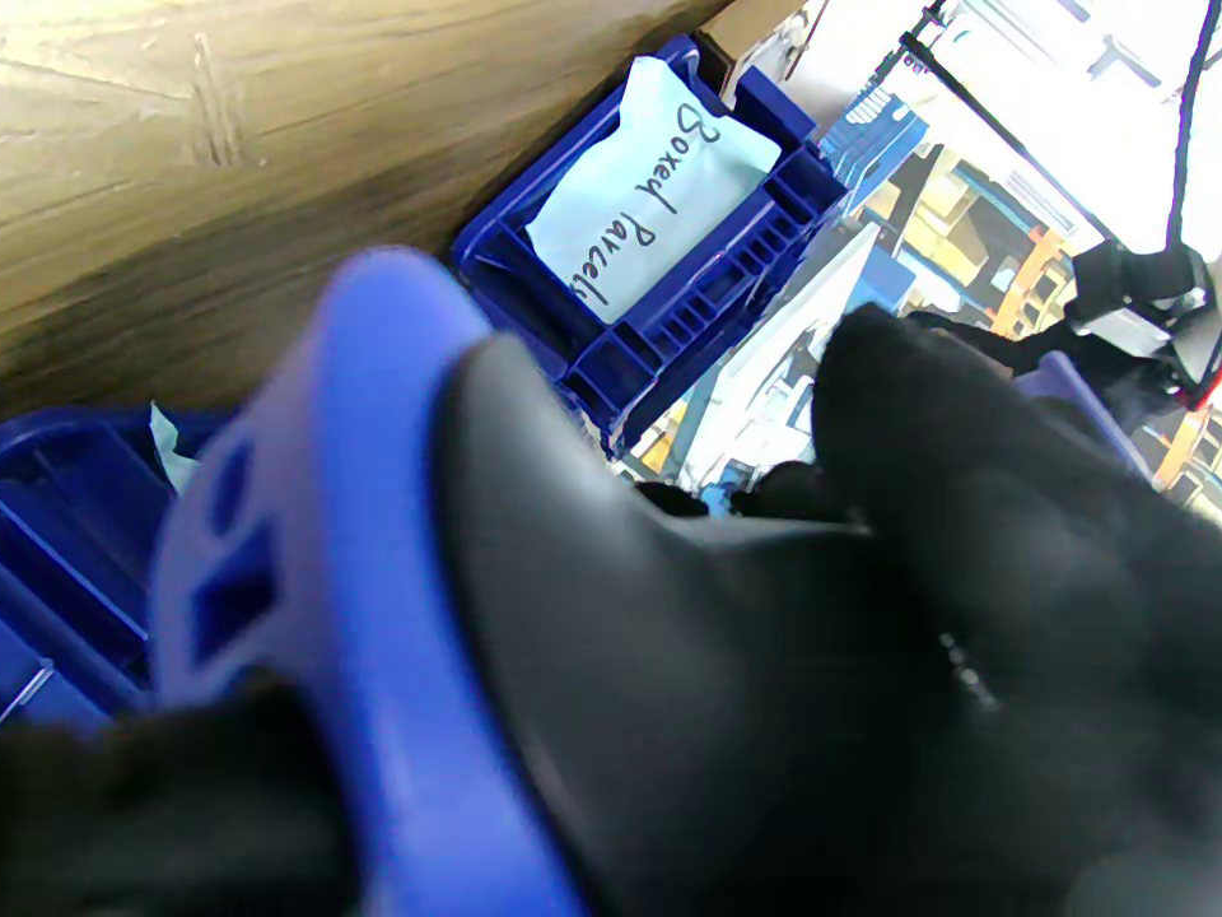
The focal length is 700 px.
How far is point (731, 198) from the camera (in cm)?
39.6
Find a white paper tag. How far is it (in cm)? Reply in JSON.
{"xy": [647, 192], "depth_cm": 39.8}
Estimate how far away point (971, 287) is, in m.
1.01
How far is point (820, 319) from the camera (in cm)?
85.7
